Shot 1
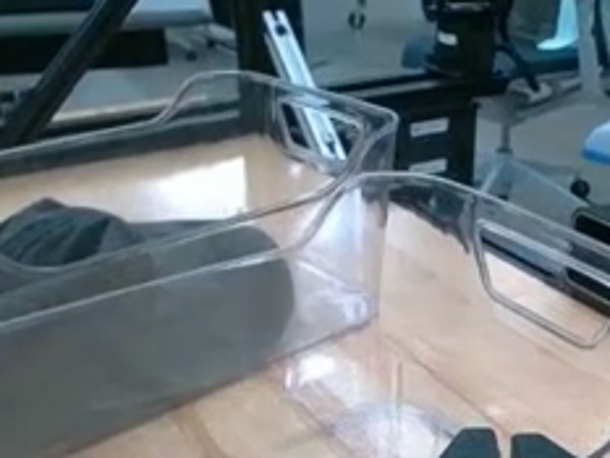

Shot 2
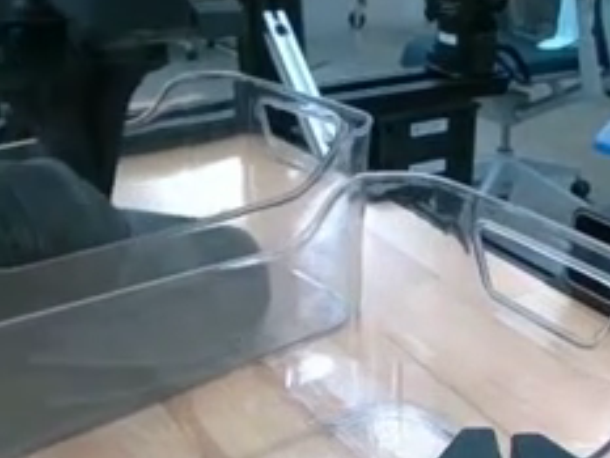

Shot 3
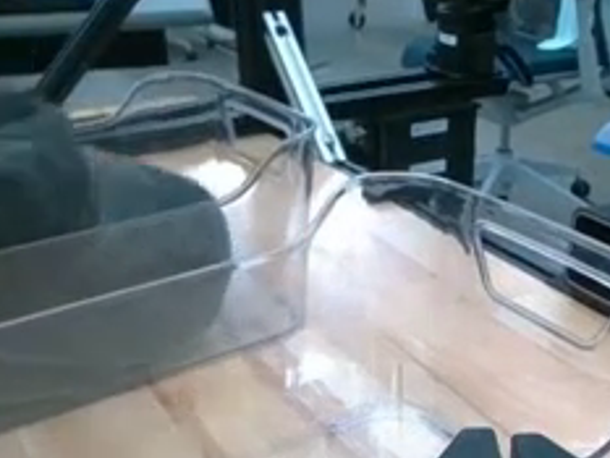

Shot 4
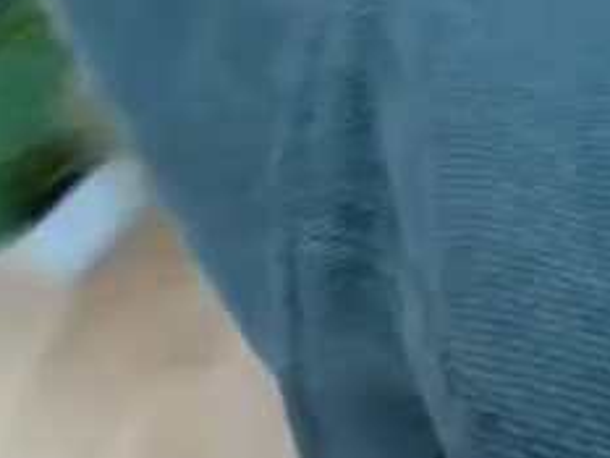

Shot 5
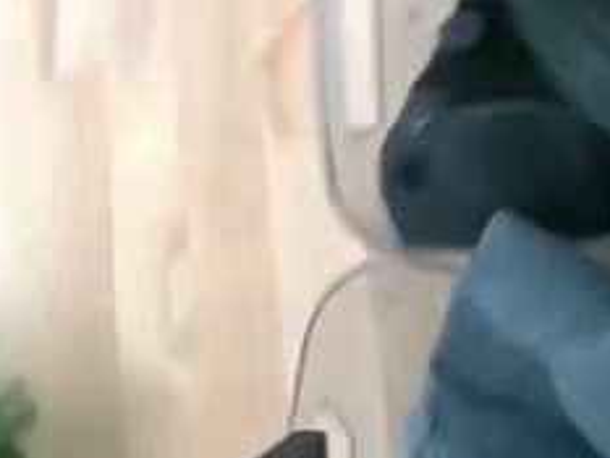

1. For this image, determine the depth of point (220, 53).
I'd say 445 millimeters.
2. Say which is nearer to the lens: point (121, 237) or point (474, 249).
Point (474, 249).
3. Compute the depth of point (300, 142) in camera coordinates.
Depth: 410 millimeters.
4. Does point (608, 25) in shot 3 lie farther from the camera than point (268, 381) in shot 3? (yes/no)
Yes.
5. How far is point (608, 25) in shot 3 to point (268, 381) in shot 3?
Somewhere around 2548 millimeters.
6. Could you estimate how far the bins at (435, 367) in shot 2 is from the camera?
Somewhere near 425 millimeters.
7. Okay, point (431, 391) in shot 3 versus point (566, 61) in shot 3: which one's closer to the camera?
The nearer one is point (431, 391) in shot 3.
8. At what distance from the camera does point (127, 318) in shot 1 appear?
427 millimeters from the camera.
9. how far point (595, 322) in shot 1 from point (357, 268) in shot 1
141 millimeters or so.
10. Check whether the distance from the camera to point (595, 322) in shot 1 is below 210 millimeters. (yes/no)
No.
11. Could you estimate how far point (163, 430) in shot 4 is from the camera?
It's roughly 416 millimeters from the lens.
